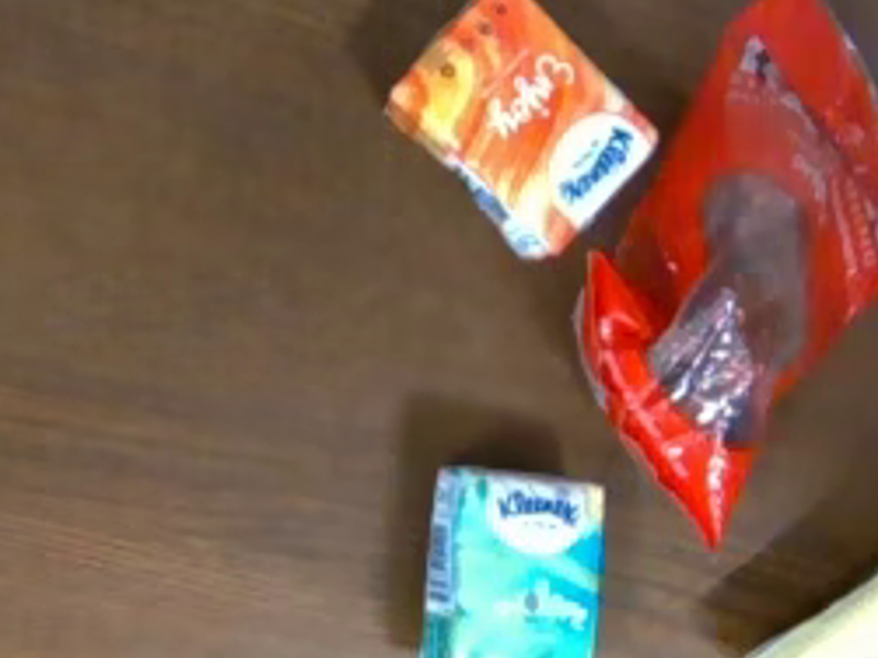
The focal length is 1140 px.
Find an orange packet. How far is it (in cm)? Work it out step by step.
Pixel: (505, 103)
Endpoints: (440, 36), (601, 207)
Apparent size = sqrt((601 - 440)^2 + (207 - 36)^2) = 235 px
Real size: about 7.3 cm
Depth = focal length * real size / apparent size = 1140 * 7.3 / 235 = 35.4 cm
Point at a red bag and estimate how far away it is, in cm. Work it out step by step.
Pixel: (785, 225)
Endpoints: (617, 428), (869, 88)
Apparent size = sqrt((869 - 617)^2 + (428 - 88)^2) = 423 px
Real size: about 14.4 cm
Depth = focal length * real size / apparent size = 1140 * 14.4 / 423 = 38.8 cm
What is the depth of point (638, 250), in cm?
38.3
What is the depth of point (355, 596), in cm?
38.9
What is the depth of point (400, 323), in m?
0.382
